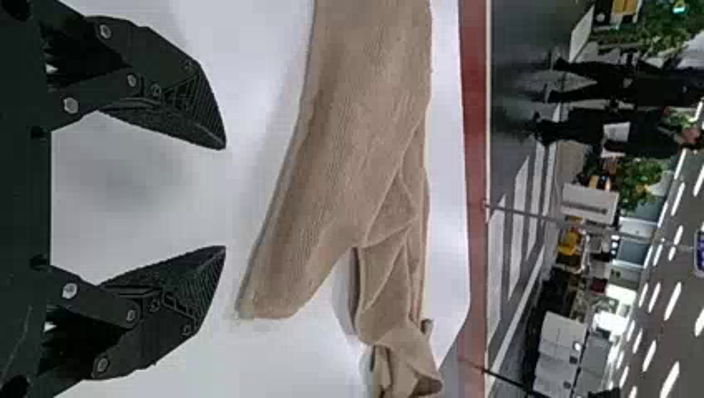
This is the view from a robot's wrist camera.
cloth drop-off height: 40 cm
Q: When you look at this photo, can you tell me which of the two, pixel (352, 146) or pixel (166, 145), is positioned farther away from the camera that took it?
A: Pixel (352, 146).
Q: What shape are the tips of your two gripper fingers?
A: They are wedge-shaped, narrowing to a point at the end.
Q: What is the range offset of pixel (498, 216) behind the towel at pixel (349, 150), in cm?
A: 376.8cm.
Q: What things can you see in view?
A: I can see two black gripper fingers, a tan cloth, a white surface, people in dark clothes, green plants and ceiling lights.
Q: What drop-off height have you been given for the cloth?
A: The drop-off height for the cloth is 40 cm.
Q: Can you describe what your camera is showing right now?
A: A crumpled tan cloth lies on a white surface in front of my open black gripper, and a busy indoor space with people standing around appears sideways in the background.
